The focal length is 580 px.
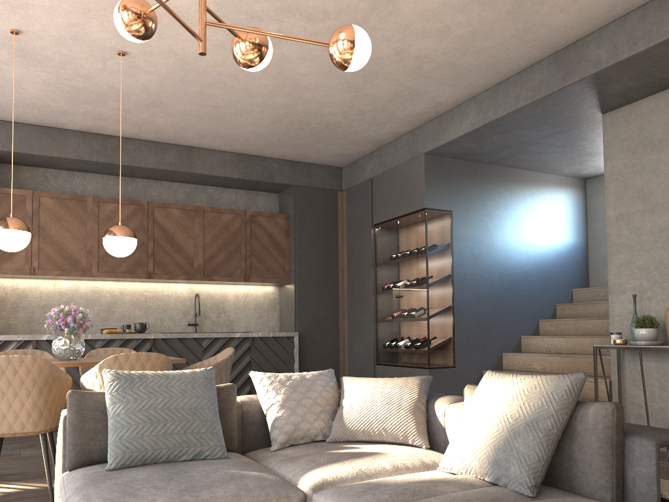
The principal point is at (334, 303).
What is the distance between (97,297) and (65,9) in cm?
336

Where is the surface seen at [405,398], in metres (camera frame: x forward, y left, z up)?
(2.97, -0.36, -0.49)

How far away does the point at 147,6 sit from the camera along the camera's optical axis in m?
2.59

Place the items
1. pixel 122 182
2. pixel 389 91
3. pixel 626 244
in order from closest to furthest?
pixel 626 244 → pixel 389 91 → pixel 122 182

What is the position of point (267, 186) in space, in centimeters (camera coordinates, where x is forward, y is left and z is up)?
(714, 83, 145)

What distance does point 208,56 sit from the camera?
4404mm

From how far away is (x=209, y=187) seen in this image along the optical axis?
23.2 ft

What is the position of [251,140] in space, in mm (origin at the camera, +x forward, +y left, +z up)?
(6318, 905, 1792)

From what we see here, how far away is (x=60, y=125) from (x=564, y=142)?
4.99 meters

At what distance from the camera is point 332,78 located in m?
4.80

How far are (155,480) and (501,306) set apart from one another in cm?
479

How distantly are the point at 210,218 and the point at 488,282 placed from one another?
10.6ft

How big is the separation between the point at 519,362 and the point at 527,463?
422 centimetres

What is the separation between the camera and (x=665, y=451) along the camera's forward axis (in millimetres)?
4353

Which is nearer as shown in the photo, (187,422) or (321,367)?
(187,422)

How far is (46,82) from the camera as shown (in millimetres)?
4827

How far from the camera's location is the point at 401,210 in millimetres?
6218

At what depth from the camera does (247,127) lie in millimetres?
5915

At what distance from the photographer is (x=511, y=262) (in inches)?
250

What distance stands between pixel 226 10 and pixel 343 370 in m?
4.51

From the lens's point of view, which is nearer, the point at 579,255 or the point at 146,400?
the point at 146,400

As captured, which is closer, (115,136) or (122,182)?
(115,136)

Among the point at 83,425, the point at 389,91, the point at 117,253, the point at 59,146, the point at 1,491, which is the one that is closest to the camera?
the point at 83,425
